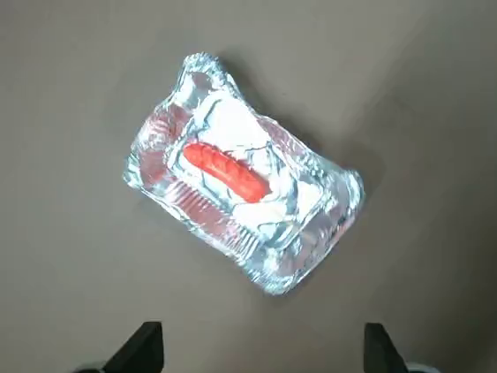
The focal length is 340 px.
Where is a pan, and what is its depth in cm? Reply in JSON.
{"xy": [291, 234], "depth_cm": 39.0}
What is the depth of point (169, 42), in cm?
36.1
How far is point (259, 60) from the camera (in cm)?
36.1
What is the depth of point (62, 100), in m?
0.38
